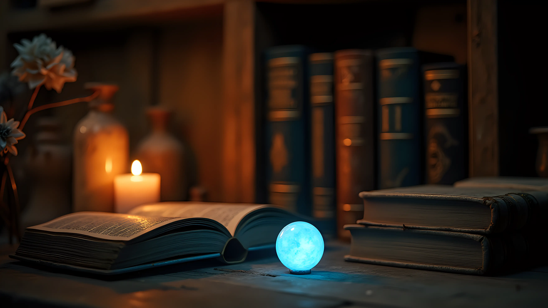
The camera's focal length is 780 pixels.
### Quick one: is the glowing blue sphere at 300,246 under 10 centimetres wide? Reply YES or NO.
YES.

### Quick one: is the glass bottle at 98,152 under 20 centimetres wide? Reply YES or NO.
YES.

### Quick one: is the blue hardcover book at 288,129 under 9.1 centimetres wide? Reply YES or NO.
YES.

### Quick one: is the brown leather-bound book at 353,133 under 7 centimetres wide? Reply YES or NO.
YES.

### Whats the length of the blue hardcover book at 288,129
I'd say 0.234 metres.

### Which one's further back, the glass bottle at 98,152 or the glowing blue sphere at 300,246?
The glass bottle sits farther back.

